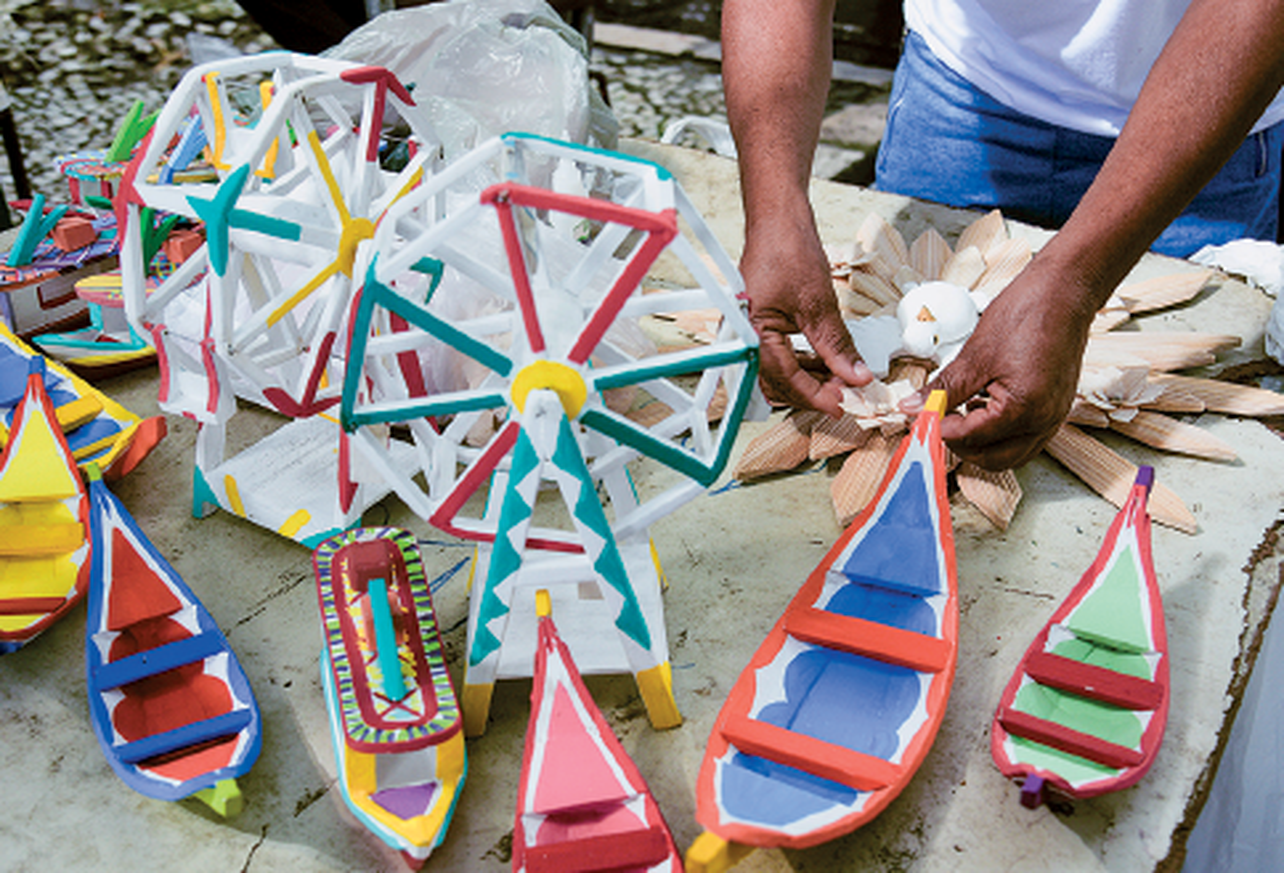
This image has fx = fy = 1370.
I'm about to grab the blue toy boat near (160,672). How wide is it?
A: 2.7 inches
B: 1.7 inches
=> A: 2.7 inches
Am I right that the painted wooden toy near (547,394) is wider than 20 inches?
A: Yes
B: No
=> B: No
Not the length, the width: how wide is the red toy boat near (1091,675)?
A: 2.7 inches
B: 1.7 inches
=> A: 2.7 inches
